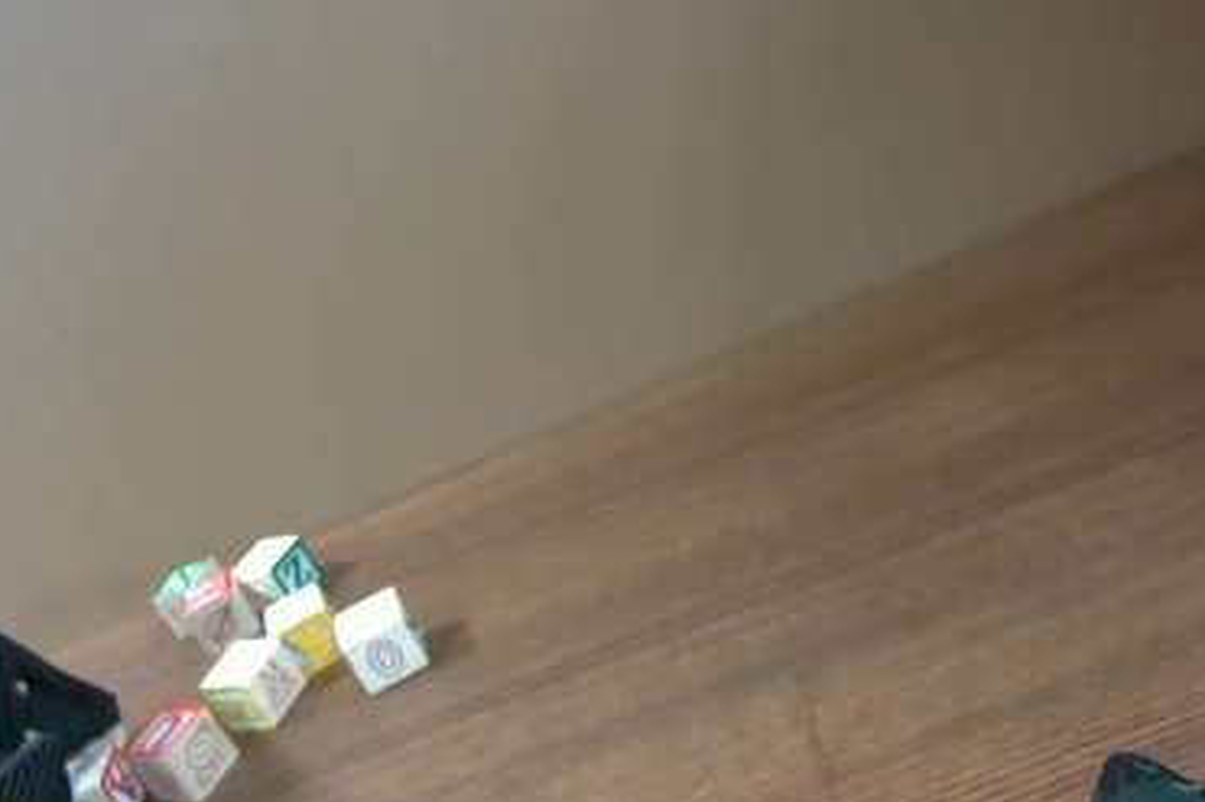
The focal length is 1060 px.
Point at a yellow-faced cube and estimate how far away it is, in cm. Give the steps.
Location: (303, 615)
Edges: (285, 596), (327, 665)
Span in pixels = √((327 - 285)² + (665 - 596)²) = 81 px
Real span ≈ 3.9 cm
Distance = focal length × real span / span in pixels = 1060 × 3.9 / 81 = 51.0 cm
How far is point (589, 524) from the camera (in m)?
0.521
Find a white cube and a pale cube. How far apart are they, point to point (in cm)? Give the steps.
White cube: pixel (381, 644), depth ≈ 46.3 cm
Pale cube: pixel (251, 683), depth ≈ 47.2 cm
Offset across the image ≈ 6.3 cm
Depth offset = 47.2 - 46.3 = 0.9 cm
Straight-line distance = √(offset across the image² + depth offset²) = √(6.3² + 0.9²) = 6.4 cm
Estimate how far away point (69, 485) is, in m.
0.627
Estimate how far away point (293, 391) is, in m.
0.619
